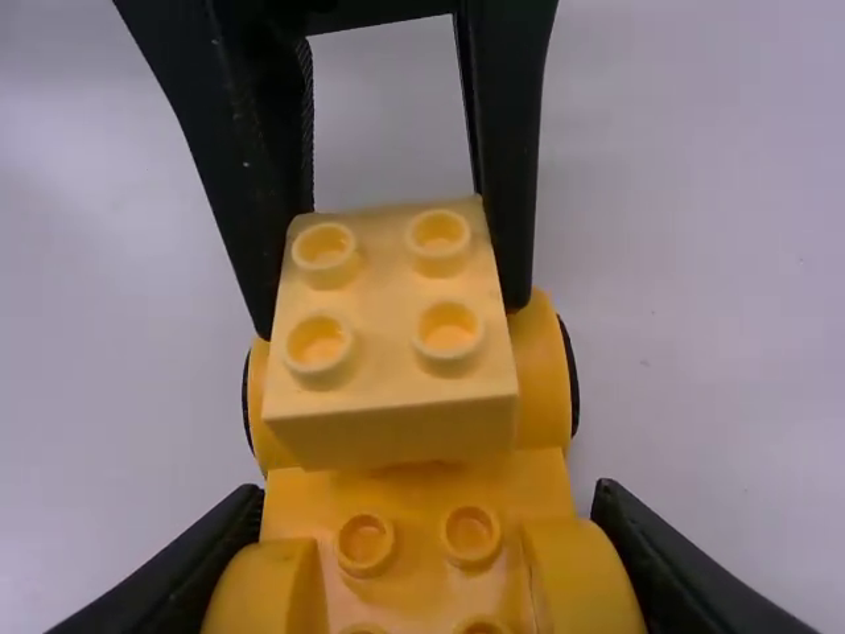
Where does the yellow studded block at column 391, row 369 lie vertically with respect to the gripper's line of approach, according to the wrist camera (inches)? up by 1.5 inches
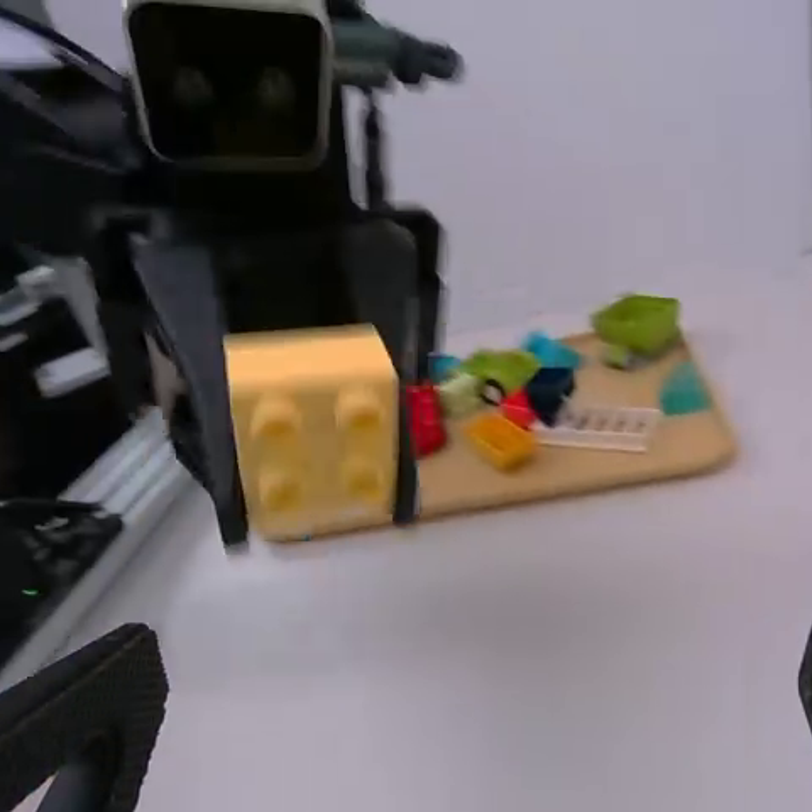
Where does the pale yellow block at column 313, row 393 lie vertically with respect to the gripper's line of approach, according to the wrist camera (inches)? up by 0.8 inches
